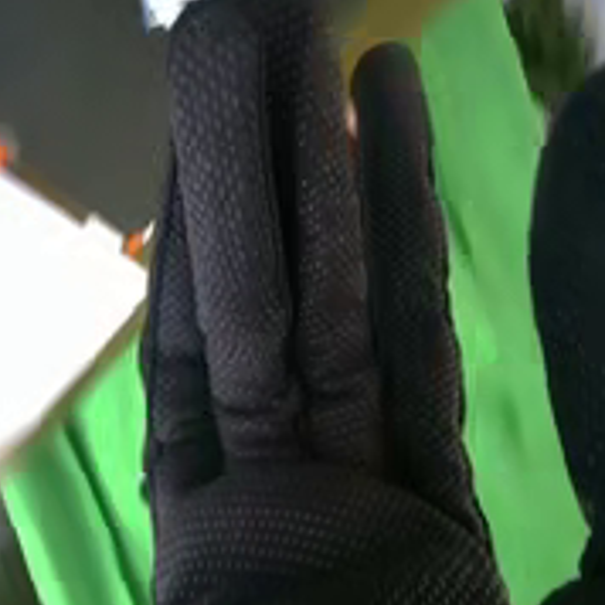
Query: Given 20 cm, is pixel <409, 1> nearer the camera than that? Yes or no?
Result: No
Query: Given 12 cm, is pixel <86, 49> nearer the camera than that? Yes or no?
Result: No
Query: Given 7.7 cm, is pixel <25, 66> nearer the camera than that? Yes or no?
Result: No
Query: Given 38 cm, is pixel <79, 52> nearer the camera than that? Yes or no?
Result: Yes
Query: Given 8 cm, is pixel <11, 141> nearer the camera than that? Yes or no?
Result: No
